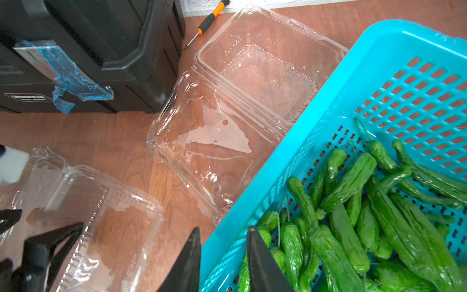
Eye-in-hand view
How far does the TCP still need to travel forward to reach the level of the large black toolbox near (88, 50)?
Roughly 100 mm.
what in-plane offset gets the end effector aligned with the large black toolbox near (88, 50) in the wrist cam view
Move 125 mm to the left and 93 mm up to align with the large black toolbox near (88, 50).
Give the along-axis distance from the fingertip plane to the orange-handled screwdriver near (209, 20).
Around 316 mm to go.
Shift the hand to face the orange-handled screwdriver near (209, 20): how much over and up or down?
It needs 39 mm to the left and 147 mm up.
Relative to my gripper, is the teal basket near (404, 50) on the left or the right?
I'm going with right.
How far forward is the teal basket near (404, 50), measured from the fingertips along where the gripper points?
Something like 115 mm.
